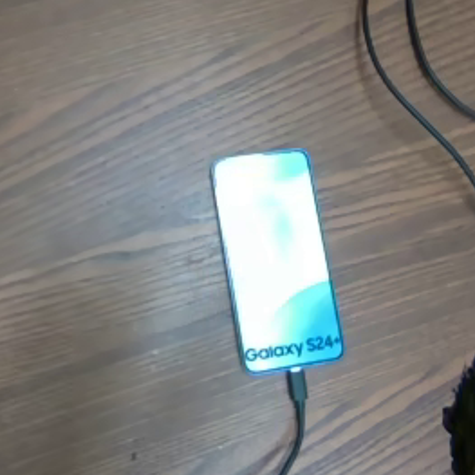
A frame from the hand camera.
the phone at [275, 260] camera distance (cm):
43
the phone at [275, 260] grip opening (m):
0.07
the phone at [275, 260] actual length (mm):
157
